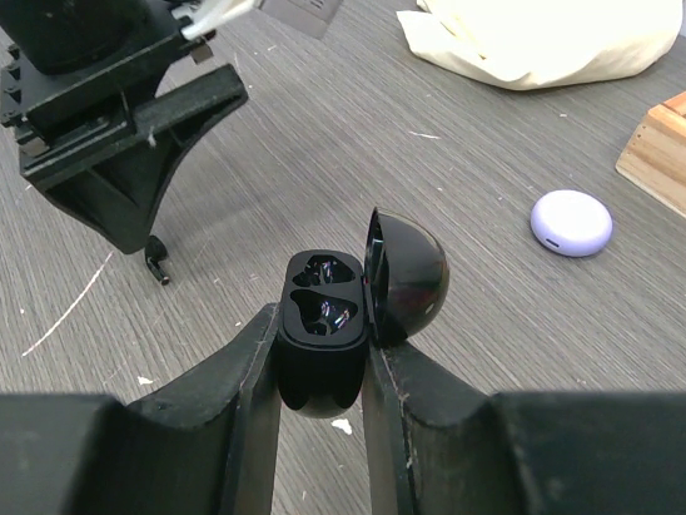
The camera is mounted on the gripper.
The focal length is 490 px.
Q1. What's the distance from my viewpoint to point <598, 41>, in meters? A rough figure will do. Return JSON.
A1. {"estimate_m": 0.41}

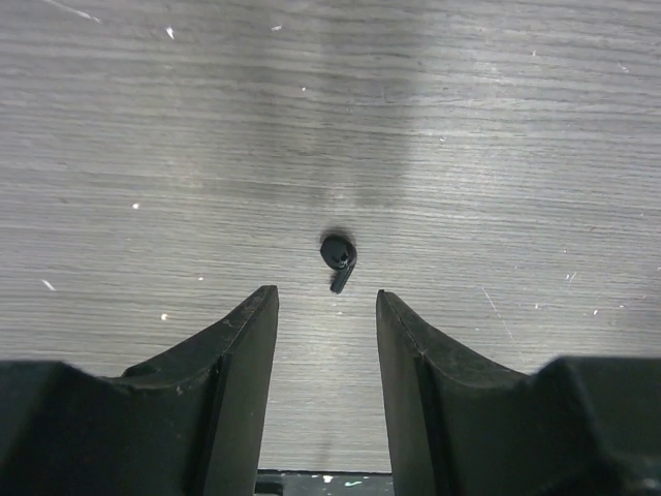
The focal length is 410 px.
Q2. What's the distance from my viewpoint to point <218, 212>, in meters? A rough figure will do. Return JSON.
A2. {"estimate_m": 0.18}

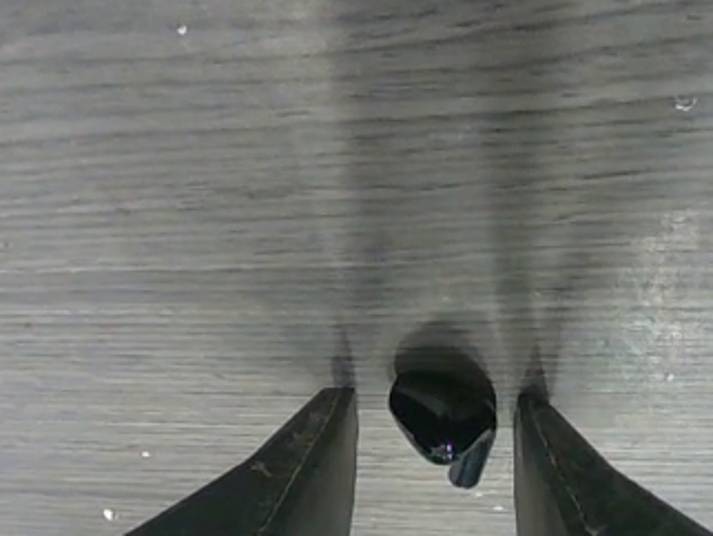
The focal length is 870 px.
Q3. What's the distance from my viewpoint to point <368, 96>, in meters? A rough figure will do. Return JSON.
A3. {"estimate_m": 0.10}

